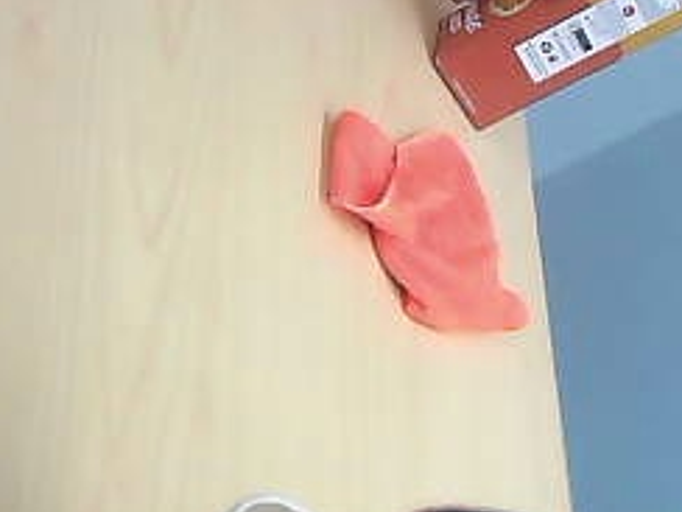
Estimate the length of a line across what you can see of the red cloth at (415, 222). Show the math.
Physical span ≈ 12.3 cm
Edges: (378, 129), (458, 329)
Apparent span = √((458 - 378)² + (329 - 129)²) = 215 px
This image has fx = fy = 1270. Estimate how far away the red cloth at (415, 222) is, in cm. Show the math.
Depth = focal length × physical span / apparent span = 1270 × 12.3 / 215 = 72.7 cm
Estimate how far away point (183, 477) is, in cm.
49.1
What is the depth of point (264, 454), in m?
0.54
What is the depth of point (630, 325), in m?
2.28
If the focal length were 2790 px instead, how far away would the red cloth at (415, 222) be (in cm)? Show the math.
Depth = focal length × physical span / apparent span = 2790 × 12.3 / 215 = 159.6 cm
